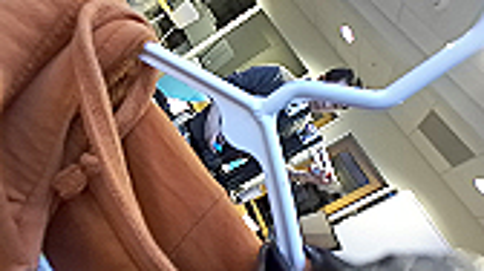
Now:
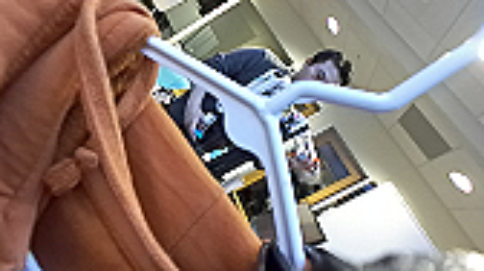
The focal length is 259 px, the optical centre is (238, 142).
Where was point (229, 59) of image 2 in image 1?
[245, 76]
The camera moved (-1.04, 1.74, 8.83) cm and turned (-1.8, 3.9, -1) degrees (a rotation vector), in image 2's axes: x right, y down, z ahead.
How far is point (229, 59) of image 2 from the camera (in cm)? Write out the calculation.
In image 1: (245, 76)
Lens distortion: small
With the camera's turn undone = (245, 76) rotated by (1.8, -3.9, 1) degrees = (229, 67)
Parallax in y = 67 − 59 = 8 px, too small to triangulate
Depth ≈ 109.1 cm
